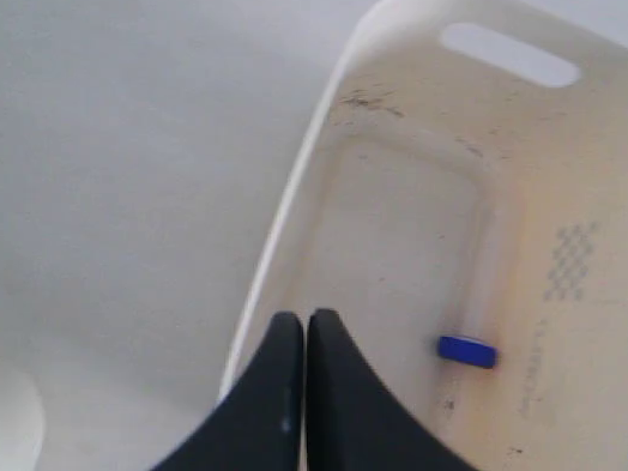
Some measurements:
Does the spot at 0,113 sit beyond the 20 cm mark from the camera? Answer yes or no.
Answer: Yes
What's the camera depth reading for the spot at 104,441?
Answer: 34.5 cm
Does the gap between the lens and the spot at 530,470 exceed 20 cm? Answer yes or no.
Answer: Yes
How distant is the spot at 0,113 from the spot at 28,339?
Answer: 13.8 cm
